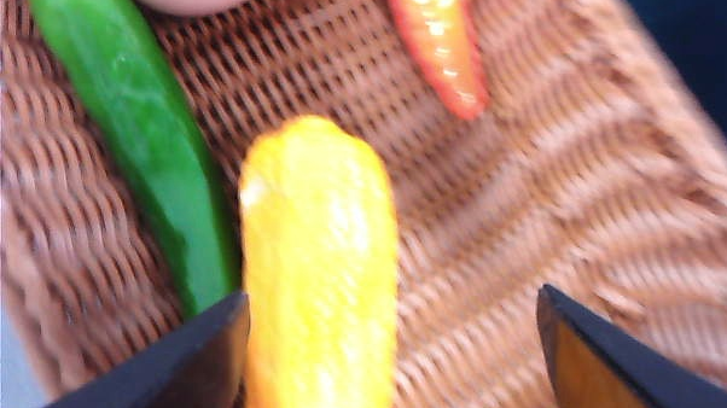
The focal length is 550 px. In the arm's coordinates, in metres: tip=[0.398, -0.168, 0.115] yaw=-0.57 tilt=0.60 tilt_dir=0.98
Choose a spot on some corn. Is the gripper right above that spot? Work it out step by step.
Corn: pixel (320, 278)
Where the gripper would land: (397, 304)
Error right in the picture ~ -0.023 m
Error up in the picture ~ 0.008 m
Picture right, in the arm's axes = (cos(yaw), sin(yaw)) = (cos(-0.57), sin(-0.57)) = (0.842, -0.540)
Picture up, in the arm's axes = (-sin(yaw), cos(yaw)) = (0.540, 0.842)
Move = error right * picture right + error up * picture up = -0.023 * (0.842, -0.540) + 0.008 * (0.540, 0.842) = (-0.015, 0.019) m
Goal = tip + move = (0.398, -0.168) + (-0.015, 0.019) = (0.383, -0.149) m
Distance to move = sqrt((-0.015)**2 + 0.019**2) = 0.024 m
Lined up (within 0.02 m)? 0.024 >= 0.02, so no
